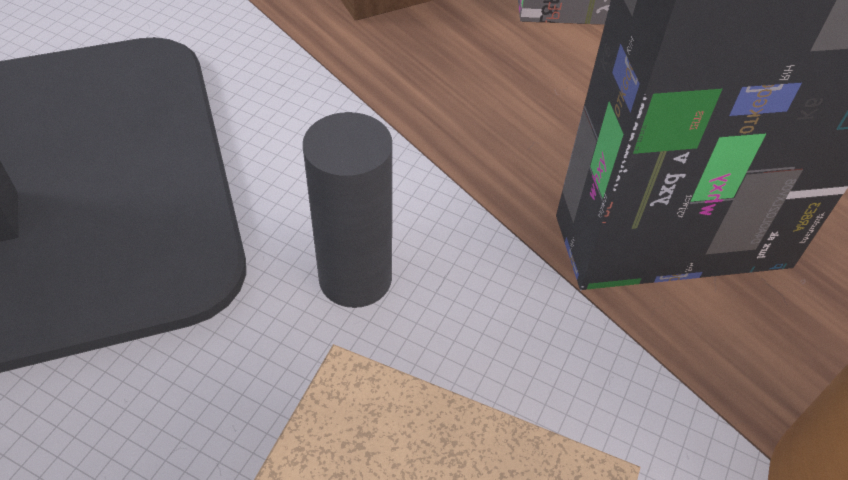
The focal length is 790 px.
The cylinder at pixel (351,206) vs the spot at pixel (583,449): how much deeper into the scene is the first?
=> My estimate is 0.039 m.
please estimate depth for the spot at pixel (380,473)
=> Its depth is about 0.214 m.
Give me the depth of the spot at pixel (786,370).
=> About 0.293 m.
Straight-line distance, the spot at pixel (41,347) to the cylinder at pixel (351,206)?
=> Roughly 0.124 m in a straight line.
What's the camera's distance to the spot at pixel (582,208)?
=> It's 0.299 m away.
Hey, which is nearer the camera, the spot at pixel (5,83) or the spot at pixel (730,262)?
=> The spot at pixel (730,262), by the look of it.
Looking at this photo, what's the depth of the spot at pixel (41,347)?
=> The depth is 0.279 m.
